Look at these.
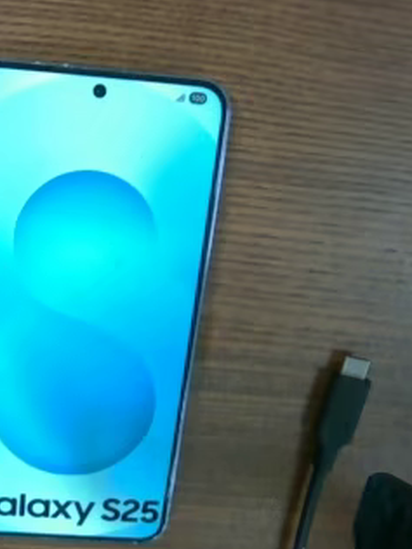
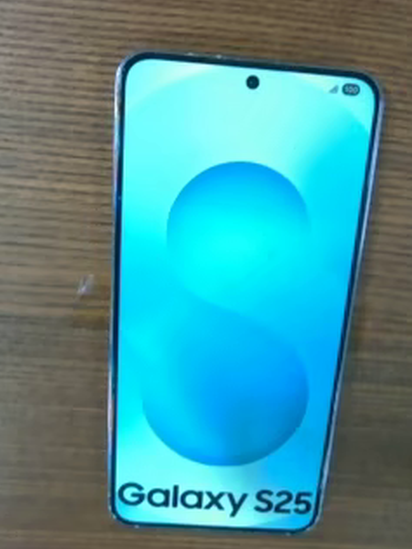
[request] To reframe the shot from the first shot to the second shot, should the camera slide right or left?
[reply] Left
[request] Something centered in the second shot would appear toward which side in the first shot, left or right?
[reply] Left
